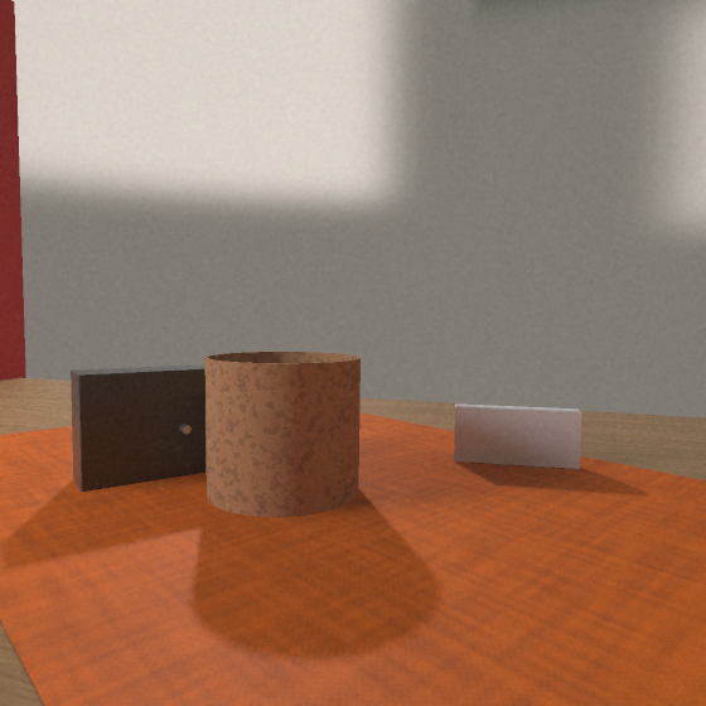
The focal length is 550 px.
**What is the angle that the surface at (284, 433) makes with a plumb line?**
0°

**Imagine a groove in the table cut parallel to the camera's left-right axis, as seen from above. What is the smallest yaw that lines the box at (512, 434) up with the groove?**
12°

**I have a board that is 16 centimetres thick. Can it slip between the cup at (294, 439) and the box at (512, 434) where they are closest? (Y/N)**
N

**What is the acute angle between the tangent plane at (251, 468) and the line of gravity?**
0°

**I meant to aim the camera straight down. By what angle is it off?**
86°

